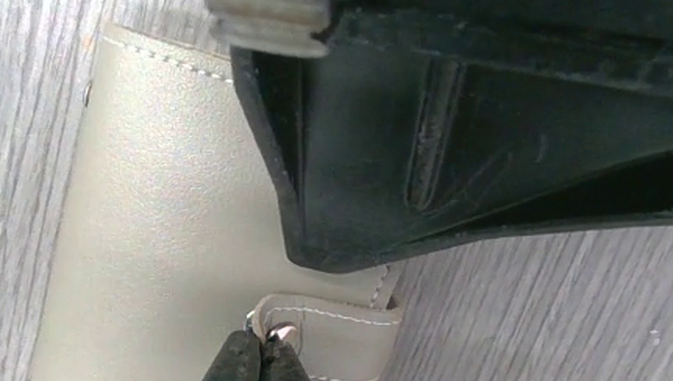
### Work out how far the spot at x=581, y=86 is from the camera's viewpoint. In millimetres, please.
85 mm

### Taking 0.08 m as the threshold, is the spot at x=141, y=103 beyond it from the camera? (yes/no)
yes

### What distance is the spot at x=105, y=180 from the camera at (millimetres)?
143 mm

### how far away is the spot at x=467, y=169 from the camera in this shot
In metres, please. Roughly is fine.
0.10 m

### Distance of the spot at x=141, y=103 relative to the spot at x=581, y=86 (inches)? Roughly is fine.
3 in

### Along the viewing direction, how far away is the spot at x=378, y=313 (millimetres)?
153 mm

